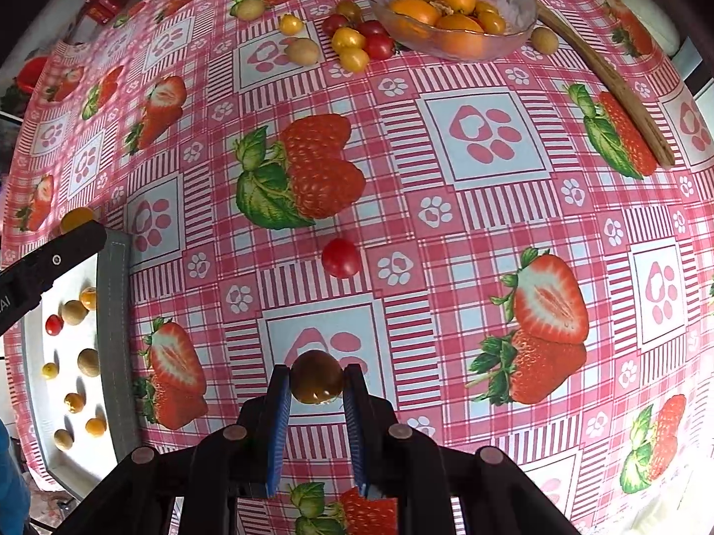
> Find the depth of the dark brownish fruit at [315, 374].
Options: 7.7 cm | 19.4 cm | 12.2 cm | 30.9 cm
12.2 cm
> Find the depth of the red cherry tomato at [340, 256].
Options: 15.6 cm | 8.3 cm
15.6 cm
> Find the depth of the yellow fruit at [346, 38].
Options: 15.4 cm | 7.2 cm
15.4 cm
> How wide does the hand have to open to take the red cherry tomato at [340, 256]?
Options: 0.6 cm | 2.2 cm | 1.1 cm
2.2 cm
